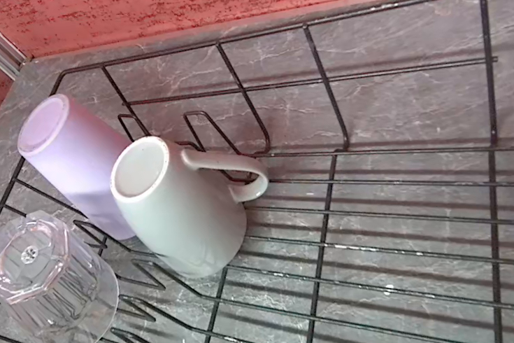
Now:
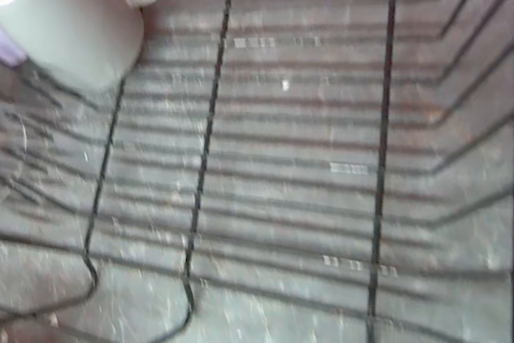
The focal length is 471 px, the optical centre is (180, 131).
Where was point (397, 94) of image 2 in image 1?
[509, 316]
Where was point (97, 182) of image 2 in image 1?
out of view
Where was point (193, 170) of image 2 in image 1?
out of view
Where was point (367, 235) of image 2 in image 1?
out of view
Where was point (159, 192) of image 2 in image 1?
out of view
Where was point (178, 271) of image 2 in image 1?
out of view
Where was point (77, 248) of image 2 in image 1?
out of view
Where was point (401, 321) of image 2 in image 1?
out of view
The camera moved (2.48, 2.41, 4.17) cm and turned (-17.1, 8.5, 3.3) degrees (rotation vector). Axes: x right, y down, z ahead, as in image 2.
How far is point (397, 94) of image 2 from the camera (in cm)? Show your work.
Same point in image 1: (509, 316)
Lens distortion: small, but non-square pixels can throw off triangulation
Estimated depth ~ 29.8 cm
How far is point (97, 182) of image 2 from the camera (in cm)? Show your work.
Same point in image 1: out of view, so can't triangulate
Estimated depth ~ 37.4 cm
